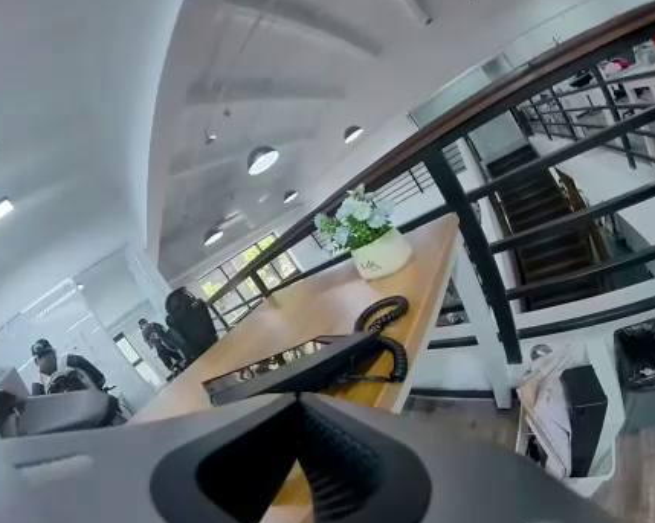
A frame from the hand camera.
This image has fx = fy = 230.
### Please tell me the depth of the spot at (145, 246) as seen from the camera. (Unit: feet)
8.8 ft

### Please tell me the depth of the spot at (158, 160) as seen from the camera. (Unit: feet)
5.1 ft

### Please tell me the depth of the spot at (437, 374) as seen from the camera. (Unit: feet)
3.1 ft

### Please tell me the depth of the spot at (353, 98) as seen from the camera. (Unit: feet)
15.0 ft

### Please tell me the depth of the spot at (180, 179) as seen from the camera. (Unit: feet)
11.1 ft

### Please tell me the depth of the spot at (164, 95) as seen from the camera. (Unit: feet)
3.5 ft

